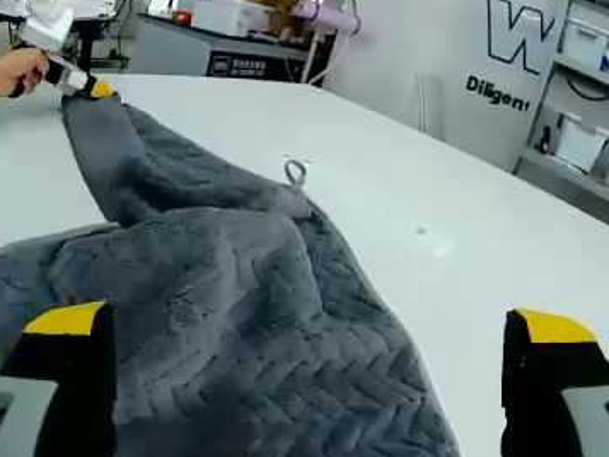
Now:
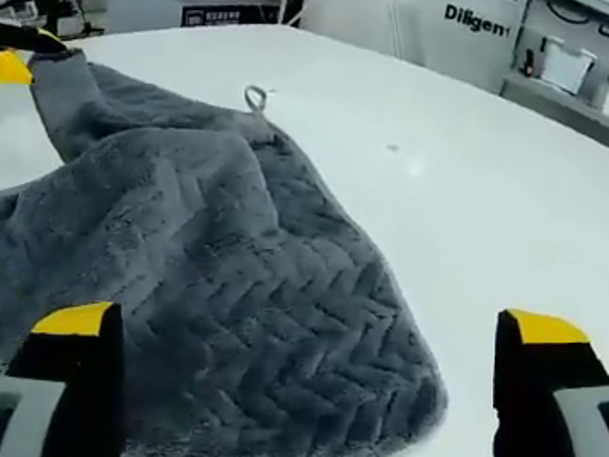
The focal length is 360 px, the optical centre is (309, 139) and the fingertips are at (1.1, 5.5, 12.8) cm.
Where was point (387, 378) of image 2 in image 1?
[415, 453]
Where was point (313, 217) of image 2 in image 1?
[350, 300]
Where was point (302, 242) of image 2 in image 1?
[347, 329]
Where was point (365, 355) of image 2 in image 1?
[397, 433]
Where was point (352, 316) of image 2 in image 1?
[386, 397]
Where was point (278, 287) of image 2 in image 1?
[322, 367]
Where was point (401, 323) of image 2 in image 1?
[428, 405]
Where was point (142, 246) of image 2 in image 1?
[201, 324]
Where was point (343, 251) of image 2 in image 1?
[380, 337]
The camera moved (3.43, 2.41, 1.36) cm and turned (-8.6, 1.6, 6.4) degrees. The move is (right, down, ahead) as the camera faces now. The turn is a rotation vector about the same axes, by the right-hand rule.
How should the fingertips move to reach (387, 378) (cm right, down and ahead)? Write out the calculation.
Same point in image 1: (415, 453)
Lens distortion: too large to triangulate
Estimated depth ≈ 14.9 cm
Right of the camera ≈ 4.0 cm
Down from the camera ≈ 12.1 cm
From the fingertips = (right, down, depth) - fingertips = (4.0, 12.1, 14.9) - (1.1, 5.5, 12.8) = (2.9, 6.6, 2.1) cm
Between the fingers? no
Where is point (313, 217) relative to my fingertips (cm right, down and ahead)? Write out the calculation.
Same point in image 1: (350, 300)
Lens distortion: too large to triangulate
Estimated depth ≈ 26.6 cm
Right of the camera = (x - centre x) * depth / focal length = (313 - 309) * 26.6 / 360 = 0.3 cm
Down from the camera = (y - centre y) * depth / focal length = (217 - 139) * 26.6 / 360 = 5.8 cm
From the fingertips = (right, down, depth) - fingertips = (0.3, 5.8, 26.6) - (1.1, 5.5, 12.8) = (-0.8, 0.3, 13.8) cm
Between the fingers? no
